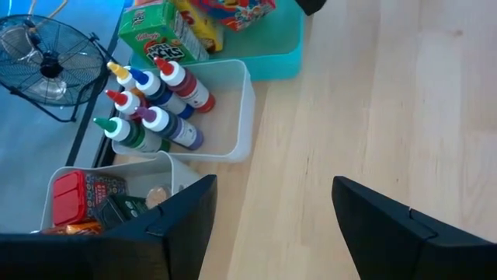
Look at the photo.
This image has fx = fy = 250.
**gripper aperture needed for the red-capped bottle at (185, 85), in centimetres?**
My estimate is 3.2 centimetres.

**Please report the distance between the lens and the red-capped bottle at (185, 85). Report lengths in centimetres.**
The depth is 31.9 centimetres.

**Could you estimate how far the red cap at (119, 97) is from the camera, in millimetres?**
Maybe 306 millimetres.

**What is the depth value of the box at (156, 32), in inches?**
The depth is 12.1 inches.

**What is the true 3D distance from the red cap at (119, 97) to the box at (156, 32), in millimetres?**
Close to 92 millimetres.

